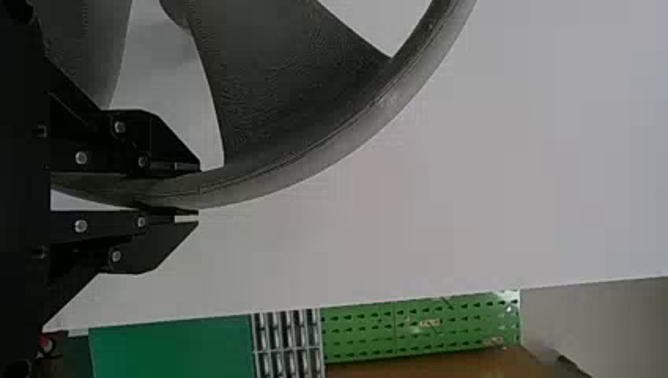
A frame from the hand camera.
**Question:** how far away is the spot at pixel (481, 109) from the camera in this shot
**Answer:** 34.8 centimetres

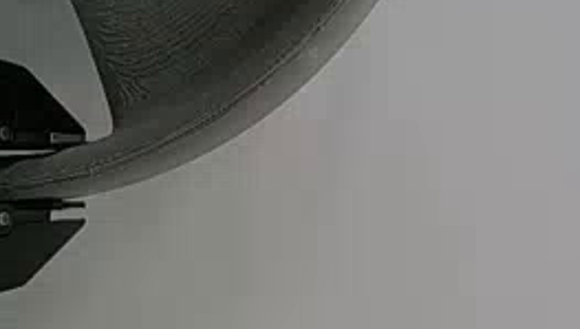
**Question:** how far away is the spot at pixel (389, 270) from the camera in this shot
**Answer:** 21.7 centimetres

